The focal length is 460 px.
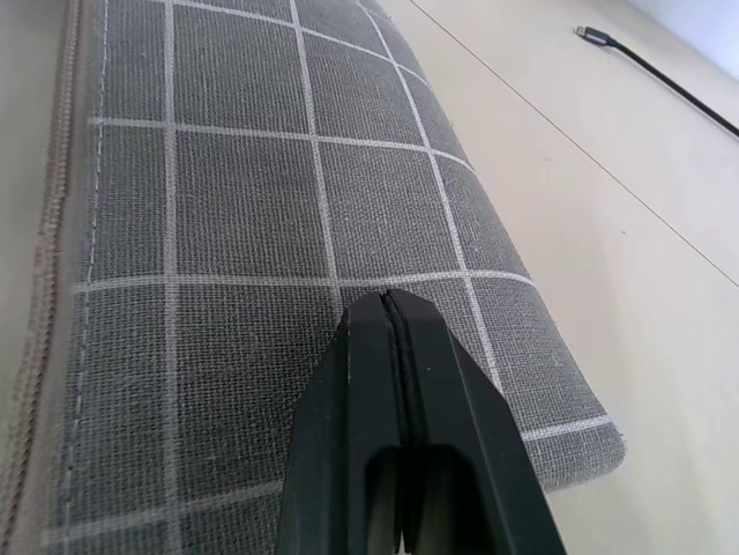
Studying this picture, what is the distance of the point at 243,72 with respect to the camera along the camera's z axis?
122 mm

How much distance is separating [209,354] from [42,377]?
0.03 m

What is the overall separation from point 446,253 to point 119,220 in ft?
0.25

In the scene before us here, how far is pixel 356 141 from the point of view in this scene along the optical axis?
0.12 m

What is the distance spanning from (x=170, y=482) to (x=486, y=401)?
52mm

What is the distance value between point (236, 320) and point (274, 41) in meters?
0.09

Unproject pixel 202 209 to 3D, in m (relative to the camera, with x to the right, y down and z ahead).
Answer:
(-0.035, -0.015, 0.100)

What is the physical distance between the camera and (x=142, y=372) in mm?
80

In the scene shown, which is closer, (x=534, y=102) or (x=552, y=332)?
(x=552, y=332)

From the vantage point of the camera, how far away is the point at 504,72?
11.25 inches

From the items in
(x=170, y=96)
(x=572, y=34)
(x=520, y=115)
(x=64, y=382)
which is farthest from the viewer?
(x=572, y=34)

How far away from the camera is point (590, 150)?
0.25 metres

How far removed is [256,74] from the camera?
123 millimetres

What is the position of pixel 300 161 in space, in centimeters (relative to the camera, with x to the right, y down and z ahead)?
(-1.6, -2.9, 11.5)

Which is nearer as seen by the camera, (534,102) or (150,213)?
(150,213)

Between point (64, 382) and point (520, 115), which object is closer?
point (64, 382)

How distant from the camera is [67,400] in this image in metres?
0.08

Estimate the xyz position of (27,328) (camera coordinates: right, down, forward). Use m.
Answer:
(-0.063, 0.010, 0.084)

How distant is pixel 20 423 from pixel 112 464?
18 millimetres

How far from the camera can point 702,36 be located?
18.89 inches

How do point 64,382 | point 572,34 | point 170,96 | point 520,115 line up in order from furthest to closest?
point 572,34 > point 520,115 > point 170,96 > point 64,382

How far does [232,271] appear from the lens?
9.5cm

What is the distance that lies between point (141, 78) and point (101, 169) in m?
0.03
